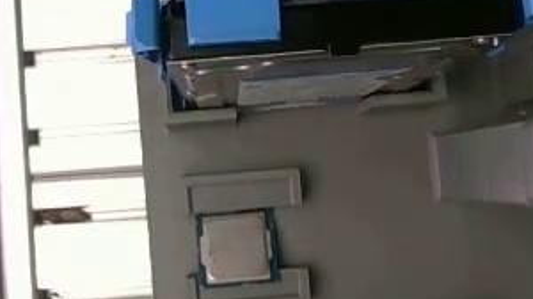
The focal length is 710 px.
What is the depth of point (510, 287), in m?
0.35
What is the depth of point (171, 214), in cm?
34.3
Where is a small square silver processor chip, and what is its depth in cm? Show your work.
Pixel: (235, 251)
Opposite edges: (199, 251), (270, 245)
Size in the image = √((270 - 199)² + (251 - 245)²) = 71 px
True size ≈ 3.4 cm
Depth = focal length × true size / size in the image = 710 × 3.4 / 71 = 34.0 cm
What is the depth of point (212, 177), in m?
0.34
